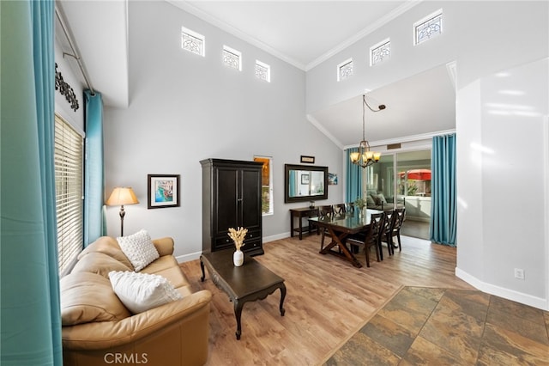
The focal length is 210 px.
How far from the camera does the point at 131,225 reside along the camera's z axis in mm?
3447

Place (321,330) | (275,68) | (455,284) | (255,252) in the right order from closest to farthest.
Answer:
1. (321,330)
2. (455,284)
3. (255,252)
4. (275,68)

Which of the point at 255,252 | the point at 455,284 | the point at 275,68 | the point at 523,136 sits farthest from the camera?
the point at 275,68

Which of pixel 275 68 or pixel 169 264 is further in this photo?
pixel 275 68

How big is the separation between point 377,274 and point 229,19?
542cm

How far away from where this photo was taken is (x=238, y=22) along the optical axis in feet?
14.0

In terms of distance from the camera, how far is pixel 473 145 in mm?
2947

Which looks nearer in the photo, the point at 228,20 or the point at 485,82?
the point at 485,82

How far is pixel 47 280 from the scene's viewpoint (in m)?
0.71

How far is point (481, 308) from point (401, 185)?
3.80 m

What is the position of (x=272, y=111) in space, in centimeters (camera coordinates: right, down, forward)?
(-5, -177, 515)

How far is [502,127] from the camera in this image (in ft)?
8.71

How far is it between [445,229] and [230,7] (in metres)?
6.42

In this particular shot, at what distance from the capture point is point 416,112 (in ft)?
14.9

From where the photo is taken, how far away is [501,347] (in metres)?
1.90

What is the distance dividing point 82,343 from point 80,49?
99.2 inches

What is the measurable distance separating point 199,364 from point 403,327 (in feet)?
6.49

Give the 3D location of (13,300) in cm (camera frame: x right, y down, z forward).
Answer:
(-77, 34, 61)

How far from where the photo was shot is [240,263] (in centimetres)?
258

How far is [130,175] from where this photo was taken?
342 centimetres

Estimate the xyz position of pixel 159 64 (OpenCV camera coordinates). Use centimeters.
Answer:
(-201, -207, 367)

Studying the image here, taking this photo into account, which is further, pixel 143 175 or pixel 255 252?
pixel 255 252

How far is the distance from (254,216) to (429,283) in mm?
3042
